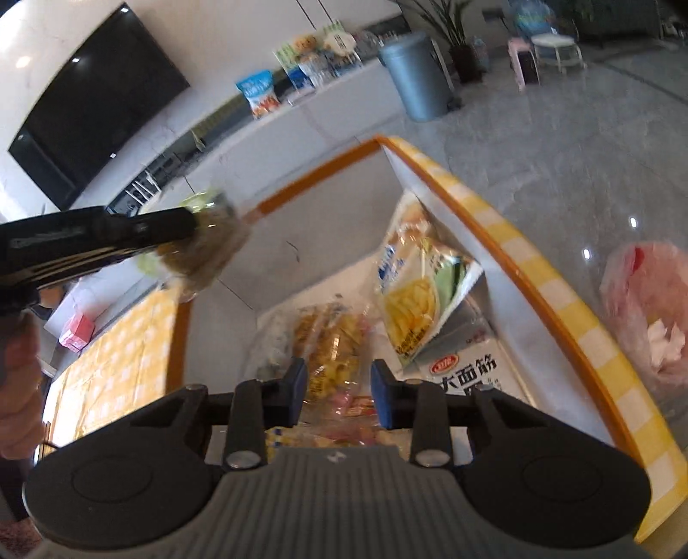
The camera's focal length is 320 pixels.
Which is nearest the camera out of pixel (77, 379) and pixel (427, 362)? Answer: That's pixel (427, 362).
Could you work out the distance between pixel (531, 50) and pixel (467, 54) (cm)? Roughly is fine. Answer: Looks like 38cm.
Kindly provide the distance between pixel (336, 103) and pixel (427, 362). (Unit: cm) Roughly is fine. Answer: I'd say 147cm.
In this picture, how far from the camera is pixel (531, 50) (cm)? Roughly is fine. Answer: Roughly 96cm.
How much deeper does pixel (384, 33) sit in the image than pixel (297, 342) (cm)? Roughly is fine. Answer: Roughly 105cm farther from the camera.
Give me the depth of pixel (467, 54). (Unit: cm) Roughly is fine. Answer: Estimated at 124cm.
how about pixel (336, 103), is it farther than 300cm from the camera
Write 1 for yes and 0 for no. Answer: 0
